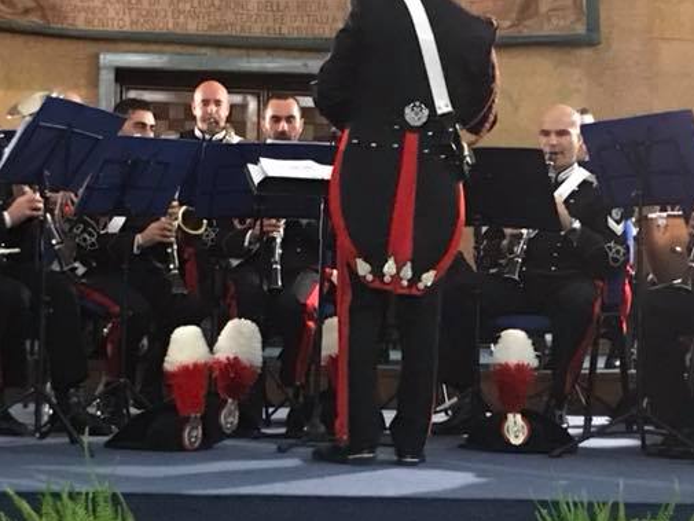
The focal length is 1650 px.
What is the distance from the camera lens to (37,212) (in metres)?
5.70

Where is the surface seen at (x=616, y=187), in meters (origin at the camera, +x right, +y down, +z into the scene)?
(0.93, -0.25, 5.74)

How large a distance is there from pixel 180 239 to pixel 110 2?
14.8 feet

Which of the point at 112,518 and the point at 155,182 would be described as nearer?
the point at 112,518

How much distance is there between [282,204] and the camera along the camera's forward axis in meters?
6.06

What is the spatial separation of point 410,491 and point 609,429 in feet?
6.30

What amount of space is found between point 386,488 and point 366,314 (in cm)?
86

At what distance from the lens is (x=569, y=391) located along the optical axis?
669cm

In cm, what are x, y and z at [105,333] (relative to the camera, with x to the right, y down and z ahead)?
(-105, 32, 713)

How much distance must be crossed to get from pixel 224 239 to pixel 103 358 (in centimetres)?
81

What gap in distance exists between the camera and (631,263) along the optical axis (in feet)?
23.8

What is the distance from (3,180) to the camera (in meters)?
5.35

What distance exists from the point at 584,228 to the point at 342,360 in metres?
1.73

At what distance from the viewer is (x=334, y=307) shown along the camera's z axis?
21.8 feet

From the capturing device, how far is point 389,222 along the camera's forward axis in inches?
202

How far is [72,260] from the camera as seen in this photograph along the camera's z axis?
22.4 ft

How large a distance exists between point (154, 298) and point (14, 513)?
3.00 metres

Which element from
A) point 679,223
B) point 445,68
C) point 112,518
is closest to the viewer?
point 112,518

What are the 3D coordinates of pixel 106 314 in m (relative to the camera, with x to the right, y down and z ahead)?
(-0.99, 0.22, 6.75)

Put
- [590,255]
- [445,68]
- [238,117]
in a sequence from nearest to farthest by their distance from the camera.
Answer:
1. [445,68]
2. [590,255]
3. [238,117]

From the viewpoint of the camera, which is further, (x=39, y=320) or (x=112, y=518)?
(x=39, y=320)

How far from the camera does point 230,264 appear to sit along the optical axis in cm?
720

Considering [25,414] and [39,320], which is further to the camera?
[25,414]
